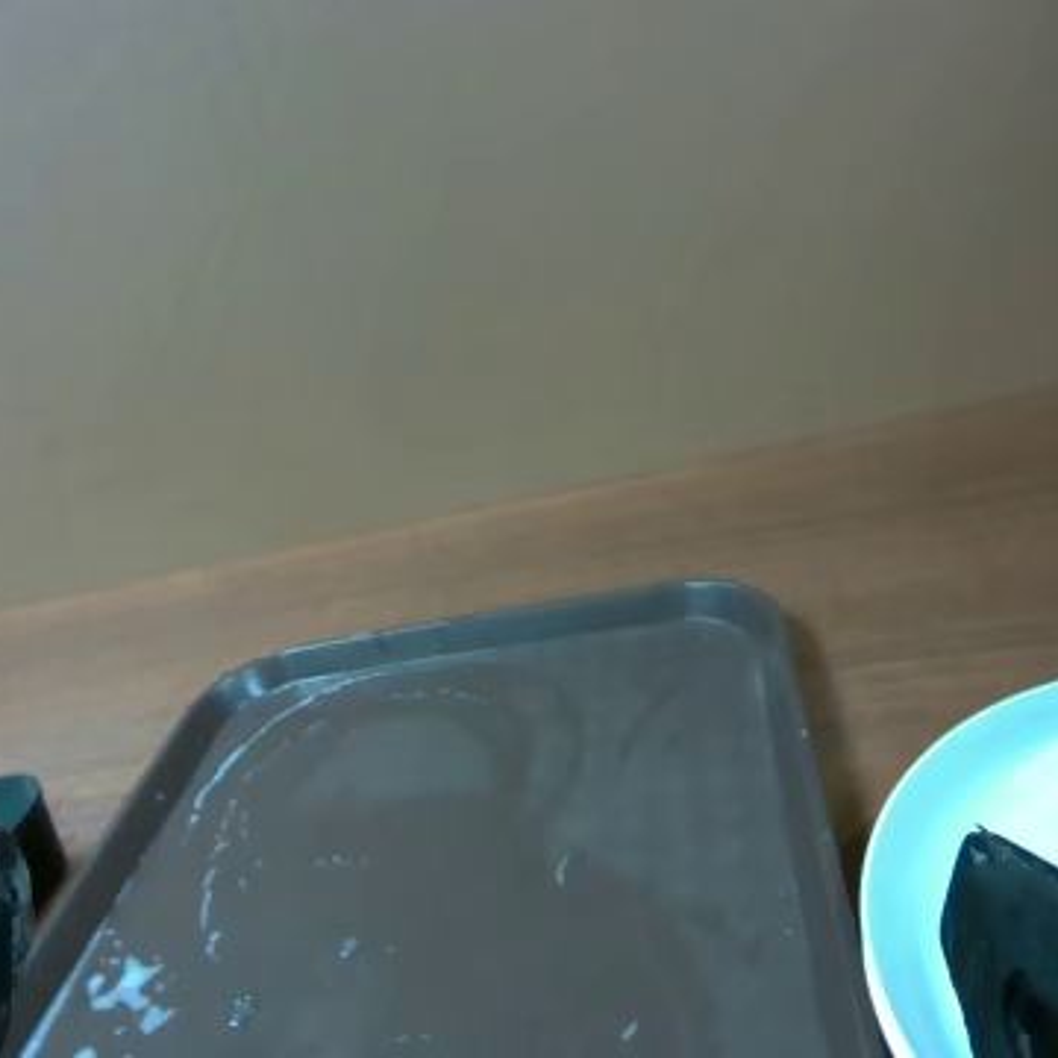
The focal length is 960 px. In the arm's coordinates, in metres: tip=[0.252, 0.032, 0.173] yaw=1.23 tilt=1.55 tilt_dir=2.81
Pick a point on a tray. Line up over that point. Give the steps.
Tray: at (468, 847)
Spot straight below the gripper: below the image
Gap right in the image ≈ -0.064 m
Gap up in the image ≈ 0.203 m
Image right, in the arm's axes = (cos(yaw), sin(yaw)) = (cos(1.23), sin(1.23)) = (0.334, 0.942)
Image up, in the arm's axes = (-sin(yaw), cos(yaw)) = (-0.942, 0.334)
Move = gap right × image right + gap up × image up = -0.064 × (0.334, 0.942) + 0.203 × (-0.942, 0.334) = (-0.213, 0.008) m
New position = tip + move = (0.252, 0.032) + (-0.213, 0.008) = (0.039, 0.040) m
Distance to move = √((-0.213)² + 0.008²) = 0.213 m
Lined up before moving (within 0.02 m)? 0.213 ≥ 0.02, so no
